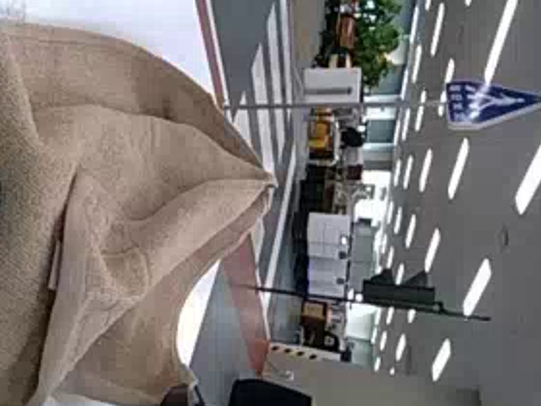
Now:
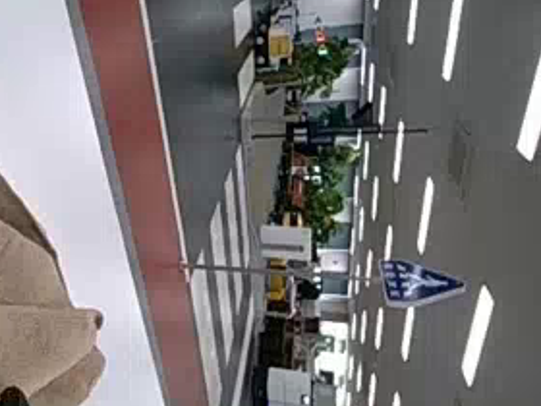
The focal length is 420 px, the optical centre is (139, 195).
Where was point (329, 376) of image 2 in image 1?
[367, 221]
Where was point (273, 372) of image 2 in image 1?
[313, 216]
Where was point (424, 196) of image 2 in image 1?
[502, 13]
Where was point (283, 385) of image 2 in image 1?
[322, 227]
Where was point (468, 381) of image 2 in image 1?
[520, 210]
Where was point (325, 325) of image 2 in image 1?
[367, 175]
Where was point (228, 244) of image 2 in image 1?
[271, 90]
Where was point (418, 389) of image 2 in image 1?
[462, 223]
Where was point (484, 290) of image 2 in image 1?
out of view
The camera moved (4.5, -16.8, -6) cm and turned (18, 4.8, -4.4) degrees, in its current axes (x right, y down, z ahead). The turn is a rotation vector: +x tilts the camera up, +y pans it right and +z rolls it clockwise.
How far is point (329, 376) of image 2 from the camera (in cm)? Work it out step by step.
Match in image 1: (367, 221)
Lens distortion: small
With the camera's turn undone = (367, 221) rotated by (-18, -4.8, 4.4) degrees = (331, 374)
Disparity in x = 331 - 329 = 2 px, too small to triangulate
Estimated depth ≈ 992.6 cm
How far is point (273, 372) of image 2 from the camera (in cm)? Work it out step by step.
Match in image 1: (313, 216)
Lens distortion: small
With the camera's turn undone = (313, 216) rotated by (-18, -4.8, 4.4) degrees = (276, 365)
Disparity in y = 365 - 372 = -7 px, too small to triangulate
Estimated depth ≈ 766.1 cm
